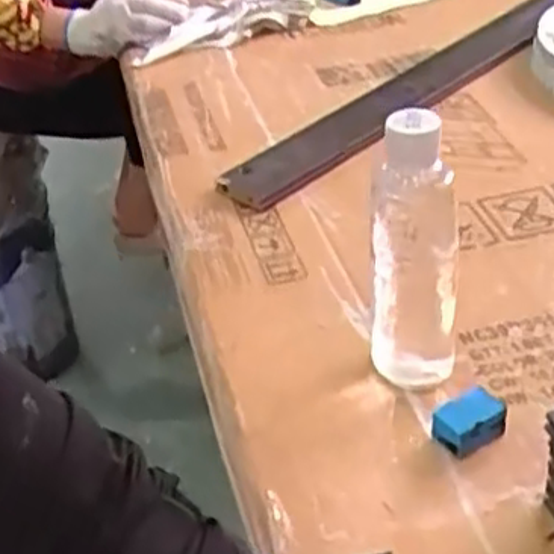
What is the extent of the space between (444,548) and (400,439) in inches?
3.08

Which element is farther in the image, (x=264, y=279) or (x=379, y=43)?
(x=379, y=43)

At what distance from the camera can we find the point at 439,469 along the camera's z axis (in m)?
0.562

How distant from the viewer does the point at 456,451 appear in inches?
22.22

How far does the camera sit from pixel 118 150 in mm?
1859

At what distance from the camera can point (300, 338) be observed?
26.24 inches

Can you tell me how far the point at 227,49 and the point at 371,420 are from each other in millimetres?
514

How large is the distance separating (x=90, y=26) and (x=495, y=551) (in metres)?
0.738

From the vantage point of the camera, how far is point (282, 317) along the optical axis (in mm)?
685

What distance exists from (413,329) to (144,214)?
2.902 ft

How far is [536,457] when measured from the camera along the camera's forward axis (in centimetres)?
55.4

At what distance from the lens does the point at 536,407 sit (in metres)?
0.594

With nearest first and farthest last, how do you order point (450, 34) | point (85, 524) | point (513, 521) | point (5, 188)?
1. point (85, 524)
2. point (513, 521)
3. point (450, 34)
4. point (5, 188)

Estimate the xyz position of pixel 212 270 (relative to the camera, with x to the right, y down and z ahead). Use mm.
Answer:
(-49, -5, 697)

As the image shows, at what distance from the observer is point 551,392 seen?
60.2 centimetres

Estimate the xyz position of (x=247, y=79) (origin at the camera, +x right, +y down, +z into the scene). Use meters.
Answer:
(-0.030, -0.202, 0.932)

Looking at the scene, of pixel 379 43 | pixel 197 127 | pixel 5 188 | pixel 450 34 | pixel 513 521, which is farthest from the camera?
pixel 5 188

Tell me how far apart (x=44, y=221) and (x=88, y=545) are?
1155 millimetres

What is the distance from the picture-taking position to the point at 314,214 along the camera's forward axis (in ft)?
2.465

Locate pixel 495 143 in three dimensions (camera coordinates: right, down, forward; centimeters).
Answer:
(19.1, -11.7, 80.7)

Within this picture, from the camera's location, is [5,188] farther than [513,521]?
Yes

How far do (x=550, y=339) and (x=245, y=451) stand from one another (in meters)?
0.221

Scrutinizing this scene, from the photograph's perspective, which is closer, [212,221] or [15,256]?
[212,221]
